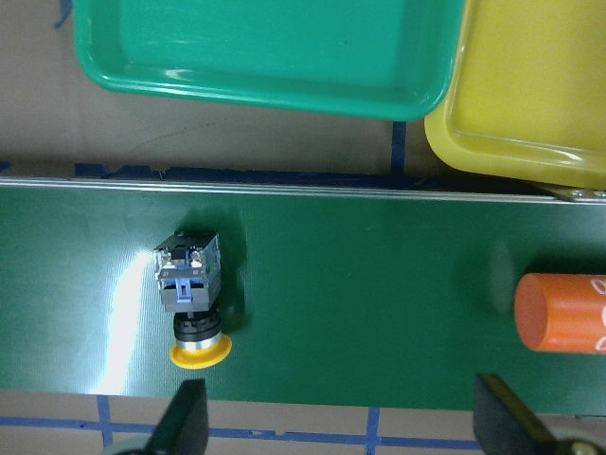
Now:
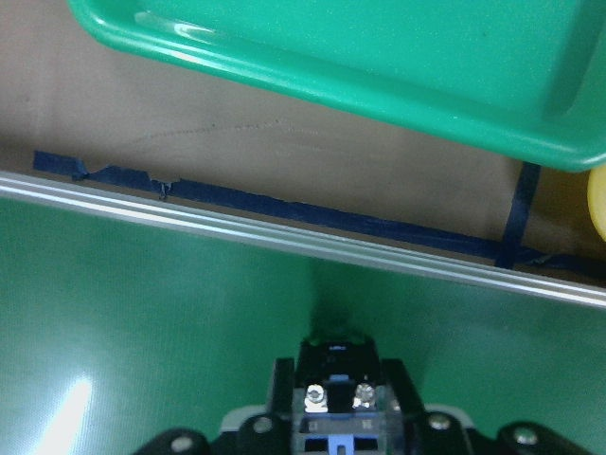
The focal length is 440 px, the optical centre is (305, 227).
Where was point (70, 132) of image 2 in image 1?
[95, 148]
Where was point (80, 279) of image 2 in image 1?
[118, 231]
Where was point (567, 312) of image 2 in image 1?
[403, 206]
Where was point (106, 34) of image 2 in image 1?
[108, 83]
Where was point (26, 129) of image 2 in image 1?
[67, 150]
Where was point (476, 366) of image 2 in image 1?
[357, 248]
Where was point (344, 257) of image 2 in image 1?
[265, 194]
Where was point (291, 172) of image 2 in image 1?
[241, 151]
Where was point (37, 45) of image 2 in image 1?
[65, 95]
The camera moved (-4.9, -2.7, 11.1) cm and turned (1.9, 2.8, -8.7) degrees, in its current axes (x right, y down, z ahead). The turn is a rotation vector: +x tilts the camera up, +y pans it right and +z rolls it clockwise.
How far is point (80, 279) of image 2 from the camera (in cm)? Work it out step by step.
In image 1: (118, 231)
Lens distortion: small
With the camera's turn undone = (118, 231) rotated by (-1.9, -2.8, 8.7) degrees = (93, 215)
Parallax in y = 215 - 279 = -64 px
Pixels from centre = 215 - 227 = -12 px
Depth = (focal length · move down - pixels from centre · move ahead) / parallax = (440 · (-2.7) - (-12) · 11.1) / (-64) = (-1188 - (-133.2)) / (-64) = -1054.8 / (-64) = 16.5 cm
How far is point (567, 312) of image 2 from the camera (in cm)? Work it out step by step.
In image 1: (403, 206)
Lens distortion: small
With the camera's turn undone = (403, 206) rotated by (-1.9, -2.8, 8.7) degrees = (382, 234)
Parallax in x = 382 - 567 = -185 px
Pixels from centre = 382 - 305 = 77 px
Depth = (focal length · move right - pixels from centre · move ahead) / parallax = (440 · (-4.9) - 77 · 11.1) / (-185) = (-2156 - 854.7) / (-185) = -3010.7 / (-185) = 16.3 cm
